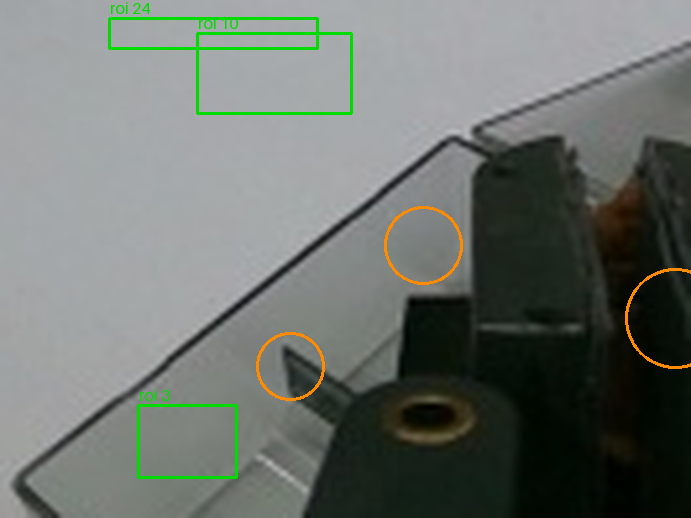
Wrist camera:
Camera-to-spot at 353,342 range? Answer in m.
0.268
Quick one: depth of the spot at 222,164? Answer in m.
0.339
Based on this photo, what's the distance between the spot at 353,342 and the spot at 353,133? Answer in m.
0.092
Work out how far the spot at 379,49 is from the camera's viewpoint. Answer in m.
0.370
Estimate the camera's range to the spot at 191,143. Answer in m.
0.348
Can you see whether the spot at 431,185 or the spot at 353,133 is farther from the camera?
spot at 353,133
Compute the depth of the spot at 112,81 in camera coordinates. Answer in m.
0.377
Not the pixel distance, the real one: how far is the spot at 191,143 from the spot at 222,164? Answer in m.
0.015
